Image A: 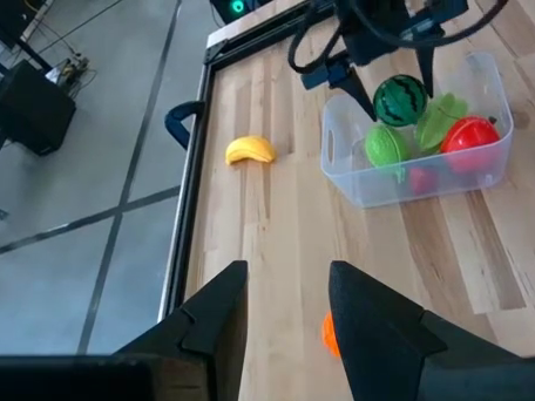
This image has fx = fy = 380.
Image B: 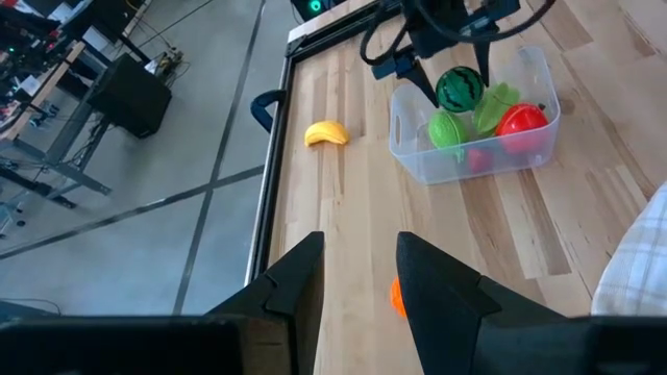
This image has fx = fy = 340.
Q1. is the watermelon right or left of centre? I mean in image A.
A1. right

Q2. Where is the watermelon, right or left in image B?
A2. right

